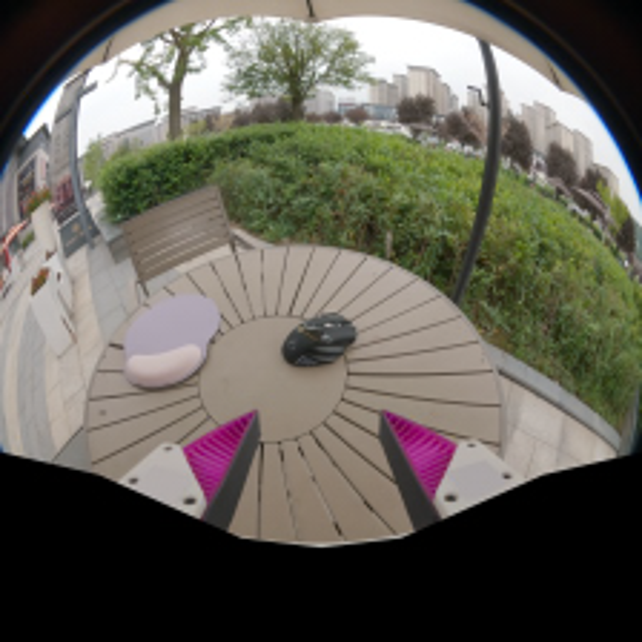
point (296, 190) camera distance:
85.7 inches
point (462, 396) camera distance:
13.9 inches
point (336, 451) camera distance:
12.0 inches
